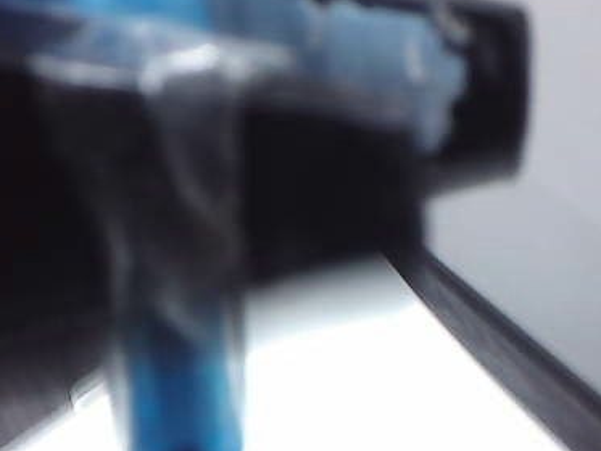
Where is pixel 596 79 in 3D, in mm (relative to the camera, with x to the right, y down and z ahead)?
(315, -154, 801)

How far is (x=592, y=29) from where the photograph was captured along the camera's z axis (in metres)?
0.773

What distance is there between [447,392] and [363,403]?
6.0 cm

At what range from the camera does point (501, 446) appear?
484 mm

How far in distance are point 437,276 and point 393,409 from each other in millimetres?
932

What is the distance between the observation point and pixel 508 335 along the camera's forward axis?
128.5 centimetres

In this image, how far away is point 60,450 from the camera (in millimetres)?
545

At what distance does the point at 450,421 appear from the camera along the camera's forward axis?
0.502 meters

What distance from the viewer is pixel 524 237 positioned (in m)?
1.098

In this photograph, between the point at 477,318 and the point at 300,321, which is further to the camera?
the point at 477,318

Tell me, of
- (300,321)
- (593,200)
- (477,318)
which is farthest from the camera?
(477,318)

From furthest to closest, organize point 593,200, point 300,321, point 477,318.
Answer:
point 477,318, point 593,200, point 300,321

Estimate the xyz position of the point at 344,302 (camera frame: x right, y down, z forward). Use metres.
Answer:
(0.035, 0.062, 0.588)

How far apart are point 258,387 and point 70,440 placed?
0.150 m

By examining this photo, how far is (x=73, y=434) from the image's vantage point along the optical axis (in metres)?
0.553

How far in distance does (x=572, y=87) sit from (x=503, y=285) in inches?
18.67

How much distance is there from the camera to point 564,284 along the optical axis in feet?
3.491

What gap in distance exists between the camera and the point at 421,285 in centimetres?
142.6

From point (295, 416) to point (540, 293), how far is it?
0.721m

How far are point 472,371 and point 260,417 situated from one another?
15.8 cm

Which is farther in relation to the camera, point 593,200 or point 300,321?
point 593,200

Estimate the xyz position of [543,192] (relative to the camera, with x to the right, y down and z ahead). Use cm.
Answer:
(32.4, -4.3, 99.2)
